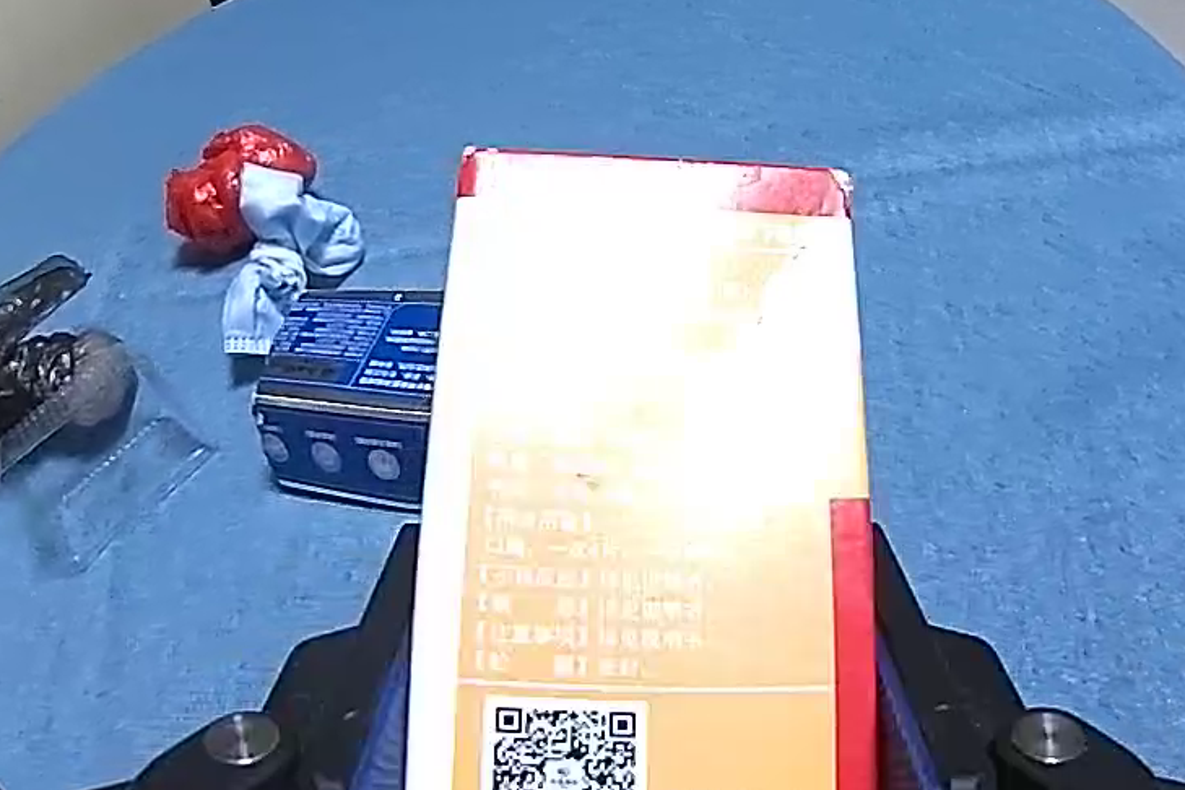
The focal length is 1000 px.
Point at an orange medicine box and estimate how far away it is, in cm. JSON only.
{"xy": [646, 620], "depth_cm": 9.1}
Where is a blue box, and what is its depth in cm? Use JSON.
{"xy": [348, 379], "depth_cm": 32.1}
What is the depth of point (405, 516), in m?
0.32
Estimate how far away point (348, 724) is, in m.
0.08
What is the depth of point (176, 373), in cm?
41.2
